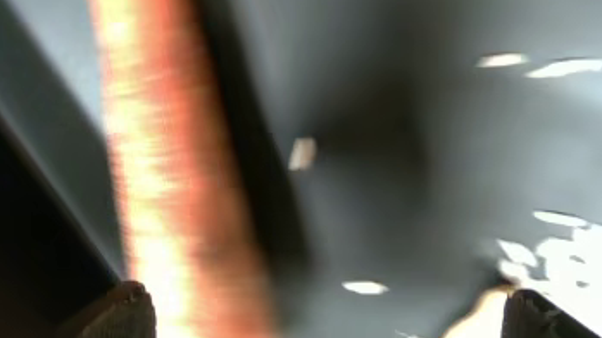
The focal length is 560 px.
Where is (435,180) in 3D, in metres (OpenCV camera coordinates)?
(0.030, 0.002, 0.126)

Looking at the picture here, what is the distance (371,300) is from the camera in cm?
14.0

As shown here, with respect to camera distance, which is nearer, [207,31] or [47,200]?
[207,31]

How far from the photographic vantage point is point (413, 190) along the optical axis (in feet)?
0.418

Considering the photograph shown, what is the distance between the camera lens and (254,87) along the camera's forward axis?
0.124 metres

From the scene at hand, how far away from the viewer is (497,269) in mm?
131

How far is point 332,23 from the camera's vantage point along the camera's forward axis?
11.6 centimetres

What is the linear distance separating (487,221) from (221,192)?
61 mm

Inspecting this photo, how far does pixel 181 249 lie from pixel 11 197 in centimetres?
4.6

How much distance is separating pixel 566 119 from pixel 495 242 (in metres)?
0.032

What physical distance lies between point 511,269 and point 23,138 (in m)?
0.120

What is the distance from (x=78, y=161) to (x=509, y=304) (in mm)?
101

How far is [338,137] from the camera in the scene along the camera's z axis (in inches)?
4.93

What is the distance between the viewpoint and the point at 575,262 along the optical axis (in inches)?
5.02

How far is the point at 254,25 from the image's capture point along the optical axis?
11.9cm

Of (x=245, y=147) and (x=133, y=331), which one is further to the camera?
(x=245, y=147)

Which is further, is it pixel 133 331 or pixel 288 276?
pixel 288 276

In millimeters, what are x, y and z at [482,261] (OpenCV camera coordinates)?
(42, 21, 131)

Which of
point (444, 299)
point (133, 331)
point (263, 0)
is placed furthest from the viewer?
point (444, 299)

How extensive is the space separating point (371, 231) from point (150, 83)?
6.0 centimetres

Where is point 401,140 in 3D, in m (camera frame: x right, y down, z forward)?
(0.022, -0.006, 0.123)

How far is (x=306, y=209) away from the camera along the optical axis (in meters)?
0.133

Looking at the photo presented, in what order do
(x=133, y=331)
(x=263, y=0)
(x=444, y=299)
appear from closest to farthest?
(x=133, y=331), (x=263, y=0), (x=444, y=299)
